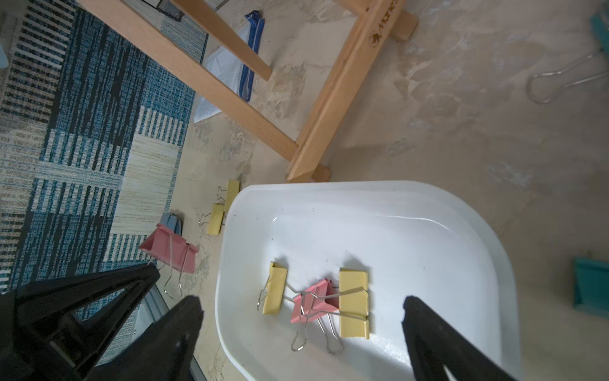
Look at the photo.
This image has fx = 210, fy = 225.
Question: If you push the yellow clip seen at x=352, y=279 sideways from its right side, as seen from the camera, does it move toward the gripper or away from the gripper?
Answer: toward the gripper

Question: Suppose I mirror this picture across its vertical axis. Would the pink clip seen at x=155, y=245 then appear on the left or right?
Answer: right

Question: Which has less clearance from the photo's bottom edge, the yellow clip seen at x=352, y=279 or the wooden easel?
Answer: the yellow clip

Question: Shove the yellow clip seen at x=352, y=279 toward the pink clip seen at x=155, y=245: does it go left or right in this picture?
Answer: left

